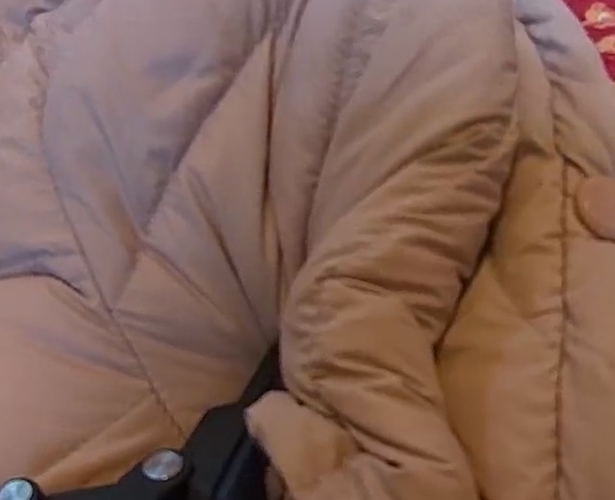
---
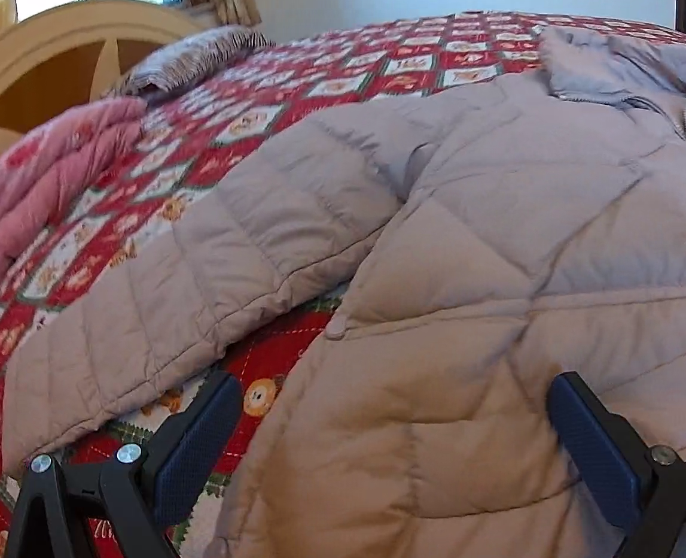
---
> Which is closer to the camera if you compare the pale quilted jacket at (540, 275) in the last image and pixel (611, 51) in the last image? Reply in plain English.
Looks like the pale quilted jacket at (540, 275) in the last image.
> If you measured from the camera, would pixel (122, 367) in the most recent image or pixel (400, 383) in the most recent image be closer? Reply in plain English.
The closer one is pixel (400, 383) in the most recent image.
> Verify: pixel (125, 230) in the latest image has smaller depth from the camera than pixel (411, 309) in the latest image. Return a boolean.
False
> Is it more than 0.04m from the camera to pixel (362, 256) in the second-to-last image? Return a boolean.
True
